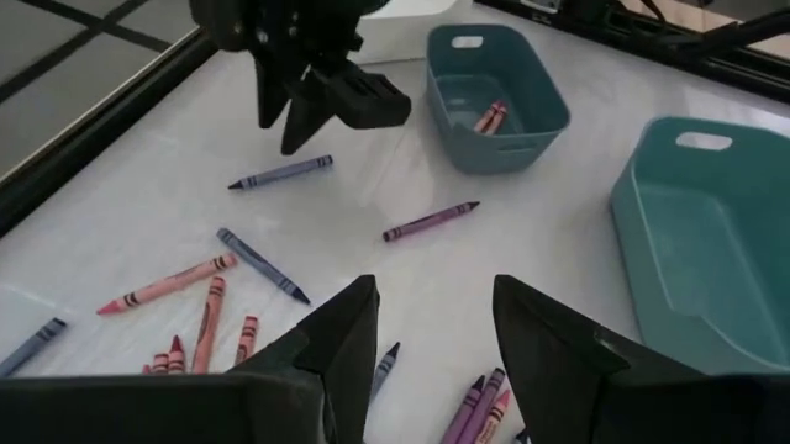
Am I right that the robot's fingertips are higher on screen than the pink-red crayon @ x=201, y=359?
Yes.
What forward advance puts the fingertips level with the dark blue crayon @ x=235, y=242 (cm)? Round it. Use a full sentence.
Moving straight along its axis, the tool tip reaches the level of the dark blue crayon @ x=235, y=242 after 18 cm.
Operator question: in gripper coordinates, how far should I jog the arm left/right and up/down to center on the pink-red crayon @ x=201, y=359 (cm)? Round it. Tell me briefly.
Move 14 cm left and 11 cm down.
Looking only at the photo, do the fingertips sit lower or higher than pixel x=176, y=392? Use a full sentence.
In the photo, the fingertips appear higher than pixel x=176, y=392.
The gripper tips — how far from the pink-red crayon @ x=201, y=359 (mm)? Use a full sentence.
The gap from the gripper tips to the pink-red crayon @ x=201, y=359 is around 209 mm.
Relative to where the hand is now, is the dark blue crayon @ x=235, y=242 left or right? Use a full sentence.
To center on the dark blue crayon @ x=235, y=242, the arm must translate left.
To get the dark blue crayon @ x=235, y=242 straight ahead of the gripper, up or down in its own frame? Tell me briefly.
You'd move down.
